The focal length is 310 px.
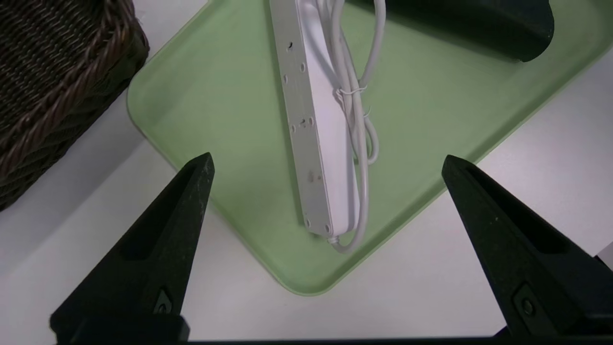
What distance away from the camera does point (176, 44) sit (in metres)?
0.287

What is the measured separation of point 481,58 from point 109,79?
0.319m

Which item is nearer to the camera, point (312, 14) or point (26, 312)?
point (312, 14)

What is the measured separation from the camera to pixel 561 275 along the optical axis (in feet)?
0.226

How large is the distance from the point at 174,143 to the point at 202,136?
2.9 cm

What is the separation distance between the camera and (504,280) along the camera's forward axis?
88 millimetres

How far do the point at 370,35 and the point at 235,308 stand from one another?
29.0 centimetres

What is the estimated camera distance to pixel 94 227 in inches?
12.09

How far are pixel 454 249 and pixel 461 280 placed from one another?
0.097 ft

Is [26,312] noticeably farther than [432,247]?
Yes

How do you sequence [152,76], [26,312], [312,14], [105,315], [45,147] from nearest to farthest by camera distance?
1. [105,315]
2. [312,14]
3. [45,147]
4. [152,76]
5. [26,312]

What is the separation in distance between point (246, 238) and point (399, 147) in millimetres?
168

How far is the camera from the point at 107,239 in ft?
1.007

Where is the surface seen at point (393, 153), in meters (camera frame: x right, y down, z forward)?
(0.081, -0.020, 0.286)

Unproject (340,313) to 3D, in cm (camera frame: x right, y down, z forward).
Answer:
(3.4, 13.4, 29.7)

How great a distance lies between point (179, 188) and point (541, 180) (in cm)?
31.5

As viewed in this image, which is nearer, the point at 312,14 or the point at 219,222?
the point at 312,14

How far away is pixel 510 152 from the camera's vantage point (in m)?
0.281

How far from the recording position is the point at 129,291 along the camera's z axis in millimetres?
65

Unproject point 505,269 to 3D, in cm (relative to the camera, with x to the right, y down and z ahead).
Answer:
(5.7, 2.7, 8.7)

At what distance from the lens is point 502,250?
0.088 m

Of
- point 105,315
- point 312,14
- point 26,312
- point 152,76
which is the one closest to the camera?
point 105,315

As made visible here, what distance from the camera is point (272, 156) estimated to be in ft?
0.956
